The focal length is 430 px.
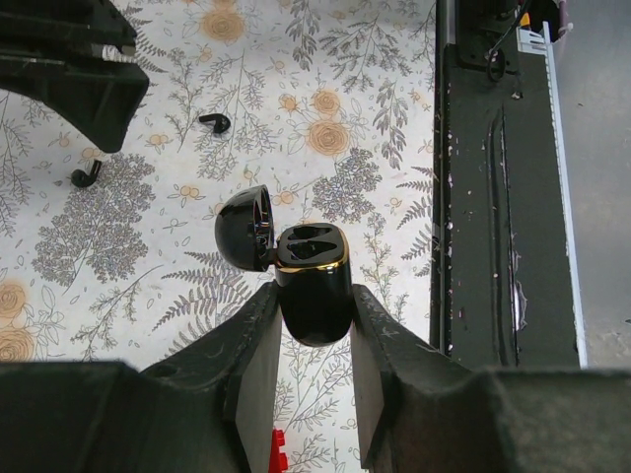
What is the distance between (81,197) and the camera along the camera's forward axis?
371mm

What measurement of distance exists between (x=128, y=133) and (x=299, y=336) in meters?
0.345

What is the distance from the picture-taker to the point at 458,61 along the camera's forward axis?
1.535ft

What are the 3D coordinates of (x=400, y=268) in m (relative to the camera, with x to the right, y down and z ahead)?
(0.077, 0.029, 0.383)

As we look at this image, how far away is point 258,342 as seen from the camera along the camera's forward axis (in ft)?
0.304

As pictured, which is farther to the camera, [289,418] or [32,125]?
[32,125]

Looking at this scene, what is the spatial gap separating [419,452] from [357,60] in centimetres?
45.8

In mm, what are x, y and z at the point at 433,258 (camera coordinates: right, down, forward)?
(109, 21, 390)

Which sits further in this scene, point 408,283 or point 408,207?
point 408,207

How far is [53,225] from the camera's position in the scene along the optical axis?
36.1cm

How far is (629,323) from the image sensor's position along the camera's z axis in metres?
0.387

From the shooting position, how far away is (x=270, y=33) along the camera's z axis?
18.00 inches

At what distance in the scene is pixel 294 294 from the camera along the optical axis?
4.73 inches

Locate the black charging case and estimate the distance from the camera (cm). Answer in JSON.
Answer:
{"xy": [311, 261], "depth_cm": 11.9}

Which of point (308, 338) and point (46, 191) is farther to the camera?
point (46, 191)

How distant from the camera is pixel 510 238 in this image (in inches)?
15.87

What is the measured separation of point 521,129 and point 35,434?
0.498 m

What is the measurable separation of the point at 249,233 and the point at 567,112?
47.5cm
